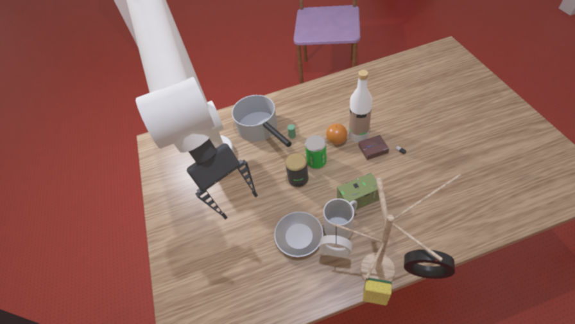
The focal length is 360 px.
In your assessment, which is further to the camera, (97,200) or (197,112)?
(97,200)

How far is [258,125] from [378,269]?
663mm

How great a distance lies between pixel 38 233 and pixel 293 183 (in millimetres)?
1903

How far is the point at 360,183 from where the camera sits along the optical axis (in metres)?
1.166

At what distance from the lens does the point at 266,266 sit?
1111mm

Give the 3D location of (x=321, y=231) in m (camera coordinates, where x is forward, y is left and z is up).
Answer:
(1.136, -0.109, -0.219)

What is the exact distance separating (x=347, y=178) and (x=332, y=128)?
195 millimetres

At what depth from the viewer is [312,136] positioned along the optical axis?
126.2 cm

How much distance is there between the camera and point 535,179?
3.900 feet

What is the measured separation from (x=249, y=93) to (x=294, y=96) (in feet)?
4.326

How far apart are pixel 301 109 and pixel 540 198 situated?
898 millimetres

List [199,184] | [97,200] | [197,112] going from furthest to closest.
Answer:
1. [97,200]
2. [199,184]
3. [197,112]

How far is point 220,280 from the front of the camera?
1099 mm

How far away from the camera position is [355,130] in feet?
4.328

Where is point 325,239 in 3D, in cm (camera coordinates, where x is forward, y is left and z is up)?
(100.4, -10.7, -21.7)

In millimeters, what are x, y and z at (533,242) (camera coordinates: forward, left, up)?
(1871, -1288, -418)

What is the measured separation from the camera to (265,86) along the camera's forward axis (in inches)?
111.75

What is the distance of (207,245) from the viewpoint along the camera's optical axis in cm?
117.4

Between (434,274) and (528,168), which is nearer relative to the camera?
(434,274)

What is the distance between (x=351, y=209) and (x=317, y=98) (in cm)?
61.1

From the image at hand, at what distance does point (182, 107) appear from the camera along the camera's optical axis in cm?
67.6

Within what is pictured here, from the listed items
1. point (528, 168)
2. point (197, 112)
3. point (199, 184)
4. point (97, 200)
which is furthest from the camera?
point (97, 200)

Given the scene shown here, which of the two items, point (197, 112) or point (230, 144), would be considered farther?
point (230, 144)
